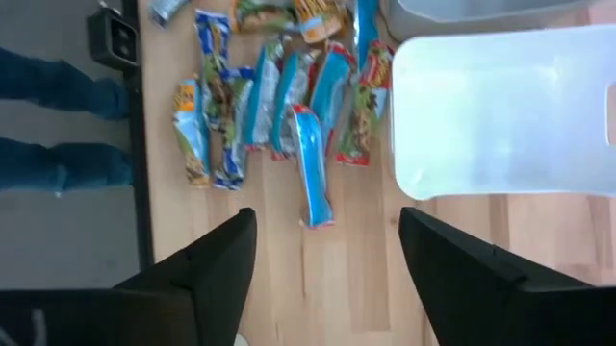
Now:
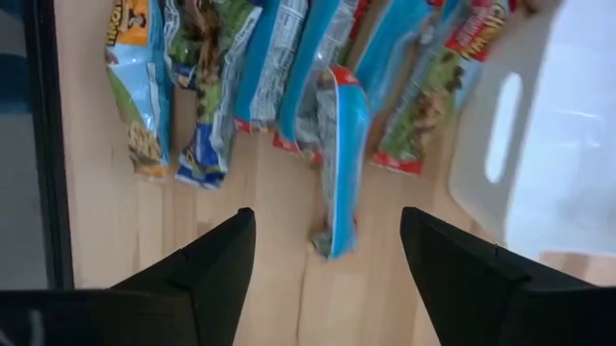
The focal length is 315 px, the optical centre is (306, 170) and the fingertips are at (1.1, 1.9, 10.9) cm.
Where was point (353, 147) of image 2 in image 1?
[313, 148]
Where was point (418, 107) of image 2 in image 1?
[352, 120]
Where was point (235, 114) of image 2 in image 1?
[244, 141]
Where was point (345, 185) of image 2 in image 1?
[312, 174]
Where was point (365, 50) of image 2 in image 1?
[314, 93]
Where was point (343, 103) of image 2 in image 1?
[300, 122]
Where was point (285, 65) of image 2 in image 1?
[271, 109]
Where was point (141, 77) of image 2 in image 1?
[191, 128]
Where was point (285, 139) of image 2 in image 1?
[276, 153]
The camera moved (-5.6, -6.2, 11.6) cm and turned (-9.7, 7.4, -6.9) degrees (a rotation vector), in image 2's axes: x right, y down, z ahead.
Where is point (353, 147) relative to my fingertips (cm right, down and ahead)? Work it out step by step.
Match in image 1: (313, 148)
Lens distortion: small
With the camera's turn undone = (313, 148) rotated by (9.7, -7.4, 6.9) degrees = (278, 92)
Parallax in x = 278 - 353 = -75 px
Pixels from centre = 278 - 306 = -28 px
Depth = (focal length * move right - pixels from centre * move ahead) / parallax = (315 * (-5.6) - (-28) * 11.6) / (-75) = (-1764 - (-324.8)) / (-75) = -1439.2 / (-75) = 19.2 cm
Right of the camera = (x - centre x) * depth / focal length = (353 - 306) * 19.2 / 315 = 2.9 cm
Down from the camera = (y - centre y) * depth / focal length = (147 - 170) * 19.2 / 315 = -1.4 cm
Offset = (right, down, depth) - fingertips = (2.9, -1.4, 19.2) - (1.1, 1.9, 10.9) = (1.8, -3.3, 8.3) cm
Would closing now pinch that exact spot? no
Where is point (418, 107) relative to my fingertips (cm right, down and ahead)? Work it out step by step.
Match in image 1: (352, 120)
Lens distortion: small
With the camera's turn undone = (352, 120) rotated by (9.7, -7.4, 6.9) degrees = (321, 68)
Parallax in x = 321 - 418 = -97 px
Pixels from centre = 321 - 306 = 15 px
Depth = (focal length * move right - pixels from centre * move ahead) / parallax = (315 * (-5.6) - 15 * 11.6) / (-97) = (-1764 - 174) / (-97) = -1938 / (-97) = 20.0 cm
Right of the camera = (x - centre x) * depth / focal length = (418 - 306) * 20.0 / 315 = 7.1 cm
Down from the camera = (y - centre y) * depth / focal length = (107 - 170) * 20.0 / 315 = -4.0 cm
Offset = (right, down, depth) - fingertips = (7.1, -4.0, 20.0) - (1.1, 1.9, 10.9) = (6.0, -5.9, 9.1) cm
Would closing now pinch that exact spot? no
